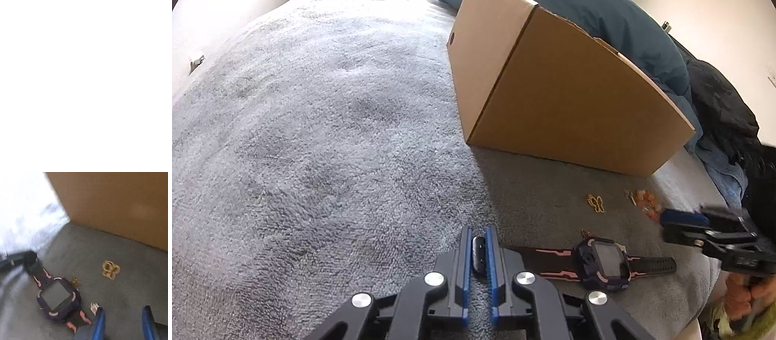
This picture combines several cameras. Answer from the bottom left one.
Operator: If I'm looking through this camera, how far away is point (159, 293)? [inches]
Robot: 5.4 inches
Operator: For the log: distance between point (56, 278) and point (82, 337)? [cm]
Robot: 9.2 centimeters
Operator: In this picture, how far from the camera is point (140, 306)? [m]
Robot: 0.136 meters
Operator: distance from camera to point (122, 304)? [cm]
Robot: 14.4 centimeters
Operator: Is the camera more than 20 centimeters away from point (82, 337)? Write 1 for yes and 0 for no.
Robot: 0
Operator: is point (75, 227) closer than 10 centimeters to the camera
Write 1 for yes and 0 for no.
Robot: 0
